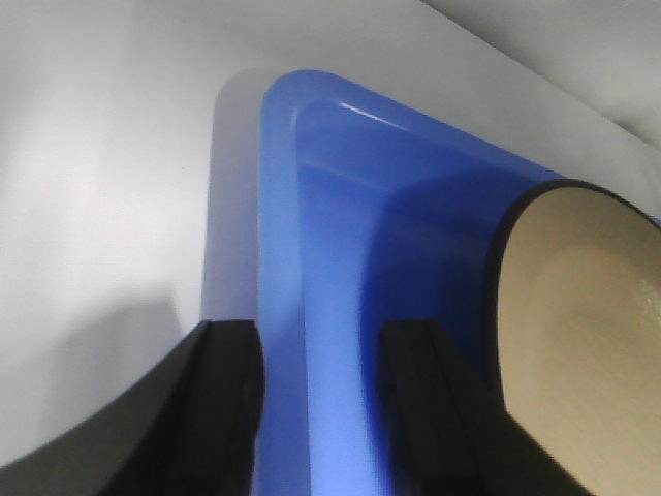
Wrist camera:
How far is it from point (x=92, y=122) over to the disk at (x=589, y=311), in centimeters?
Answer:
about 23.6 cm
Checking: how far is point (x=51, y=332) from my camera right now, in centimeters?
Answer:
about 13.1 cm
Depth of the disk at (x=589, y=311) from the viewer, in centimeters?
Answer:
about 25.2 cm
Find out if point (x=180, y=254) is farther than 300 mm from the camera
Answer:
no
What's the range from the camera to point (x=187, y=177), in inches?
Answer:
about 6.9 in
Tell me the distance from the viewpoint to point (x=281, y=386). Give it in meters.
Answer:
about 0.122 m
